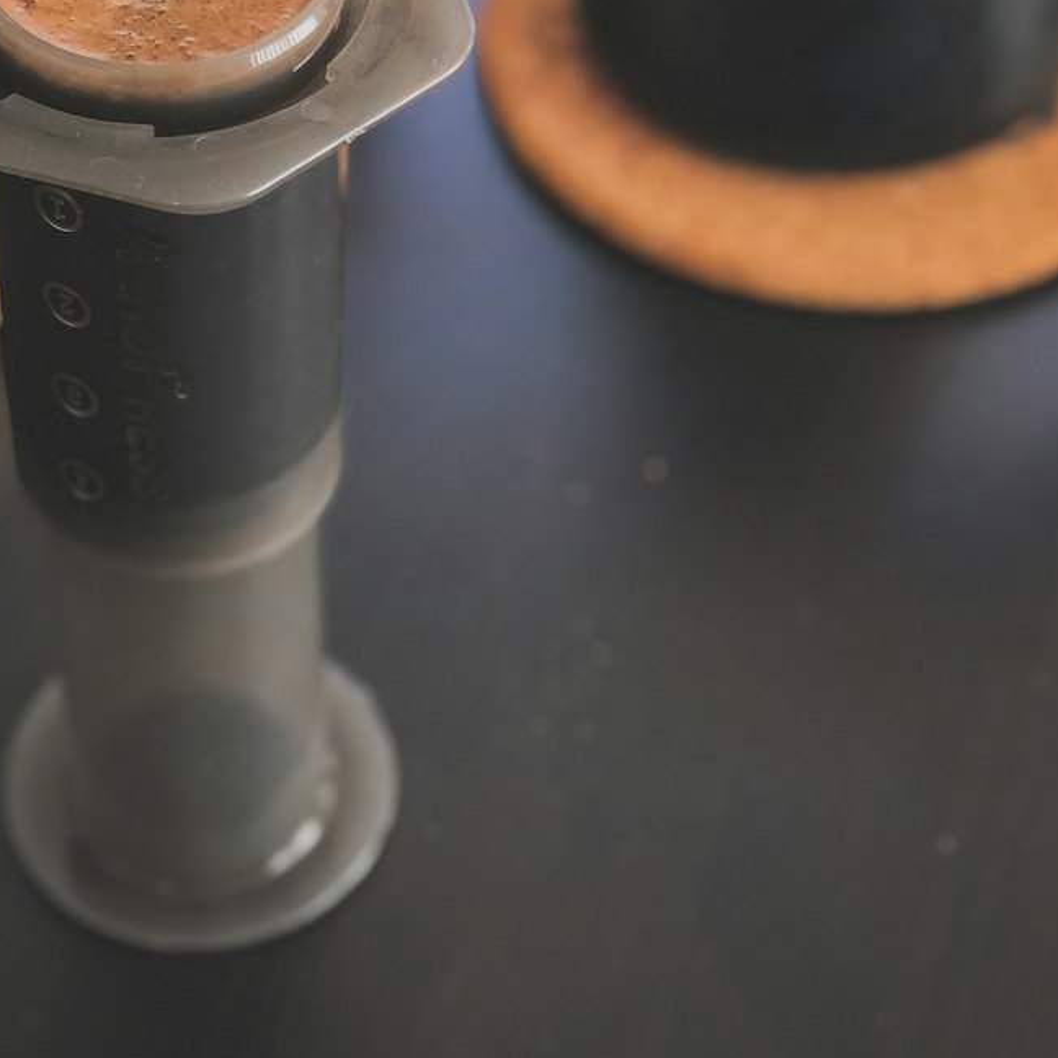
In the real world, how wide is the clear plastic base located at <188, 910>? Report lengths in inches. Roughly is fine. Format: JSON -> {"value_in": 3}
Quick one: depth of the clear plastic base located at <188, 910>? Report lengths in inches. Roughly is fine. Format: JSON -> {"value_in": 31}
